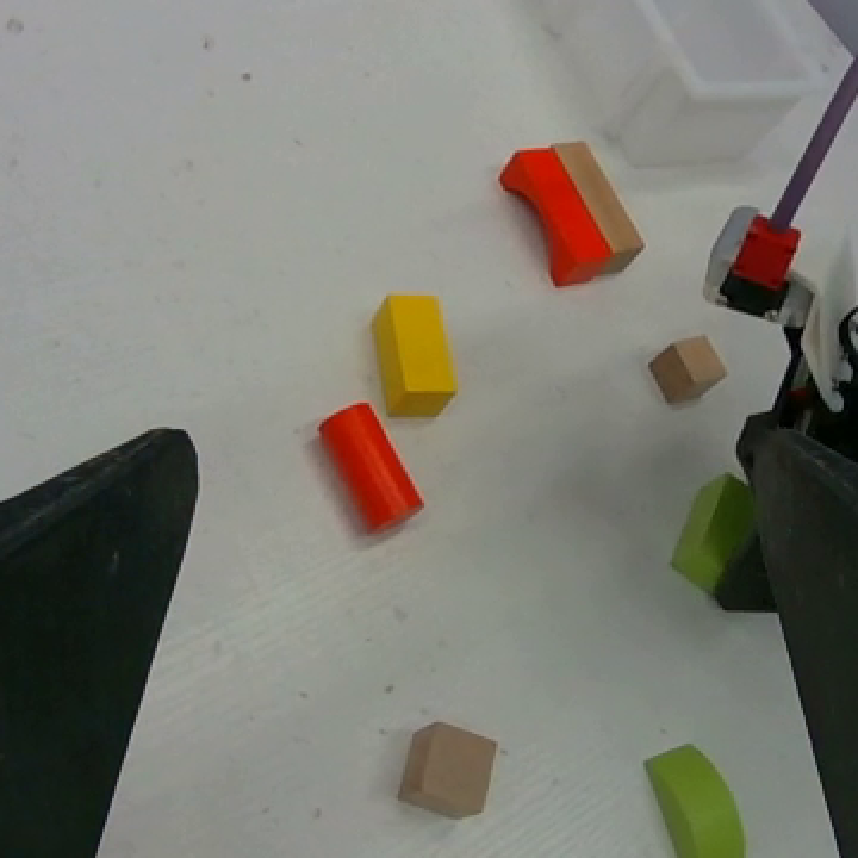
Report the depth value at the lime green block located at [711, 532]. Give it in mm. Roughly is fine. Spell it out. four hundred thirty-nine millimetres
What's the distance from my viewpoint to the brown cube located at [449, 768] in mm? Roughly is fine. Spell it out. three hundred thirty millimetres
What is the distance between the camera and the brown bar located at [599, 203] in mm? Roughly is fine. Spell it out. five hundred twenty-seven millimetres
I need the width of the brown cube located at [449, 768]. Give it in mm. Roughly is fine. Spell it out. thirty-three millimetres
